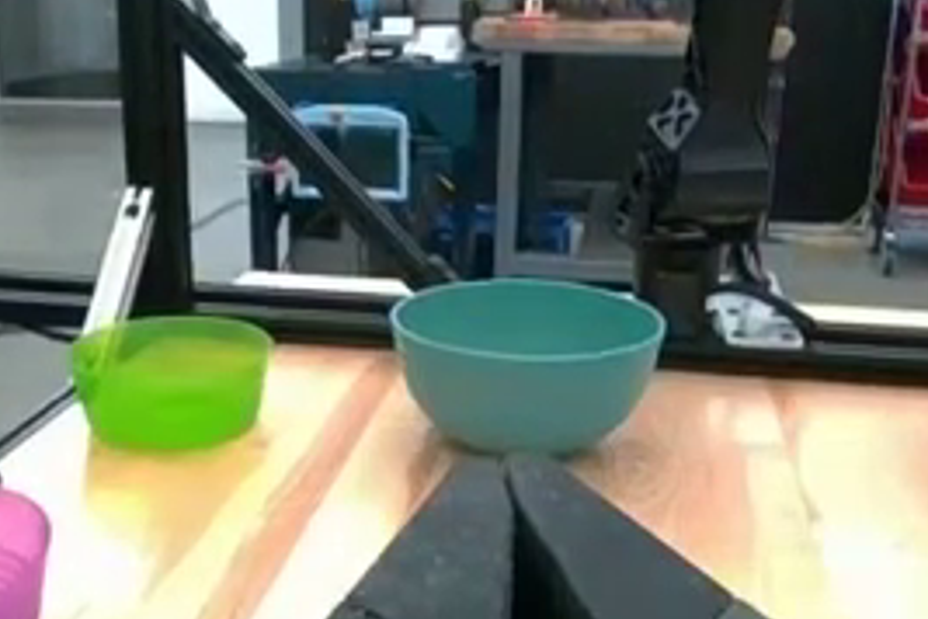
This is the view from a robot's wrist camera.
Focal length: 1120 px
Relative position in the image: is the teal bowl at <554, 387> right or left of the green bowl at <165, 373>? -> right
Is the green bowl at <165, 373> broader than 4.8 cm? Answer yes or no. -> yes
